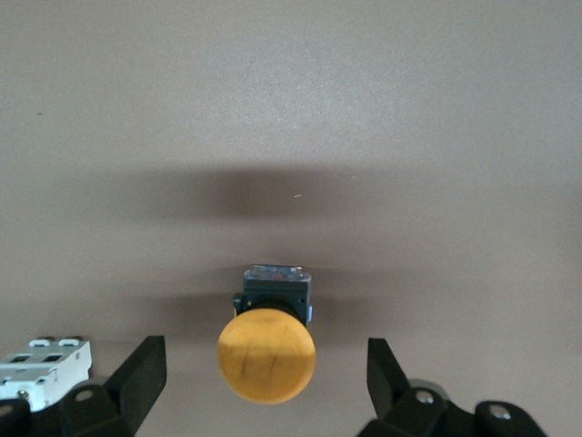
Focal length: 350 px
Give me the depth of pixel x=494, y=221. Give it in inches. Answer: 8.2 inches.
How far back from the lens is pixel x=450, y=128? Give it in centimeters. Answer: 19.7 centimeters.
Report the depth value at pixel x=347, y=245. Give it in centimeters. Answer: 20.8 centimeters.
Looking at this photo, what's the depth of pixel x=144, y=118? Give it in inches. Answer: 7.5 inches.
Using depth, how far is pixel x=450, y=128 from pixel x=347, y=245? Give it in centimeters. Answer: 8.8 centimeters.
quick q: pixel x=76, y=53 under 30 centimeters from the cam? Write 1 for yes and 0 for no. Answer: 1
